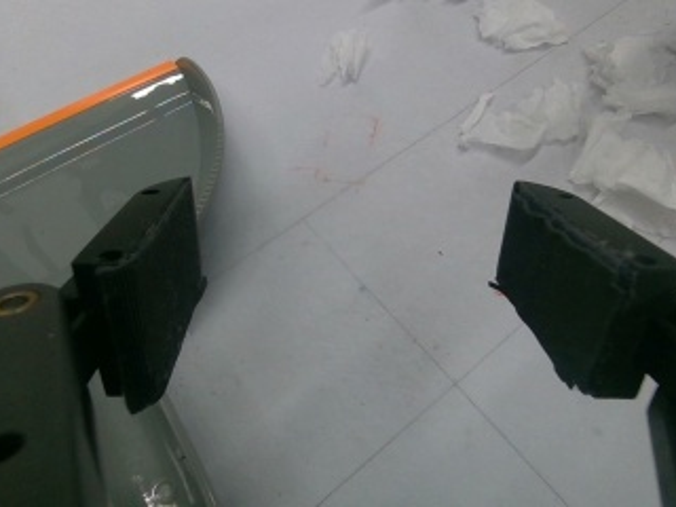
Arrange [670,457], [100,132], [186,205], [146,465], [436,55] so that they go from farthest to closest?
[436,55], [100,132], [146,465], [186,205], [670,457]

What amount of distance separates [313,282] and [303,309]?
12mm

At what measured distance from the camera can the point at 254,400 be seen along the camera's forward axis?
0.530 feet

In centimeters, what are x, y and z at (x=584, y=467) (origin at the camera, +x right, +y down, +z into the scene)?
(7.8, 6.8, 14.8)

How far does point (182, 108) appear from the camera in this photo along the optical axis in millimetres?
232

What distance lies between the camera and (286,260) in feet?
0.62

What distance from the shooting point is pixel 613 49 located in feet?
0.78

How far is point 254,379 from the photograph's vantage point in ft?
0.54

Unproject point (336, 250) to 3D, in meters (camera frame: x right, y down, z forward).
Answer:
(-0.001, -0.001, 0.191)

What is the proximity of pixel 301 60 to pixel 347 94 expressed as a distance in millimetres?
38

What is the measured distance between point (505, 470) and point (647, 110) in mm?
179

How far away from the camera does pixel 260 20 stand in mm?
269

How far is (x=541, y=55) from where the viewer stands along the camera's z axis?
9.54 inches

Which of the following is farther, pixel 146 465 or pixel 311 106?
pixel 311 106

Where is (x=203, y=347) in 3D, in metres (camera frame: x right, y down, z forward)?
(-0.051, 0.036, 0.172)

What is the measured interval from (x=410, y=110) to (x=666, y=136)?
0.12m

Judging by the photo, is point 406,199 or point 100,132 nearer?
point 406,199

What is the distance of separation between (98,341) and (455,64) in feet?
0.75

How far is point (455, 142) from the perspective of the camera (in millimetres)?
217

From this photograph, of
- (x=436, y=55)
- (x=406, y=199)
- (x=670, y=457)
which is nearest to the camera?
(x=670, y=457)

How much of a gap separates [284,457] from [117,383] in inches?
3.48

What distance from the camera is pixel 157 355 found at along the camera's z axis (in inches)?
3.26

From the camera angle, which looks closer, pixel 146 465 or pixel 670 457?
pixel 670 457
